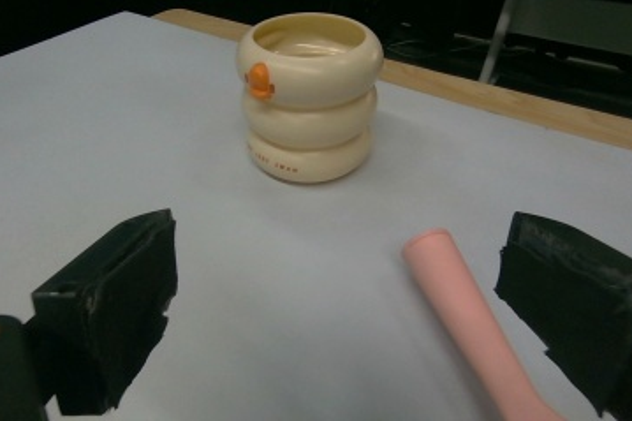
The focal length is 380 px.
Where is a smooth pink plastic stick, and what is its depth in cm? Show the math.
Location: (469, 319)
Edges: (459, 348), (497, 323)
Apparent size = sqrt((497 - 459)^2 + (348 - 323)^2) = 45 px
True size ≈ 2.2 cm
Depth = focal length * true size / apparent size = 380 * 2.2 / 45 = 18.6 cm
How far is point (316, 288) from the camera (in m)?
0.233
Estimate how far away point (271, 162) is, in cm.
28.5
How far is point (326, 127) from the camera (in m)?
0.259
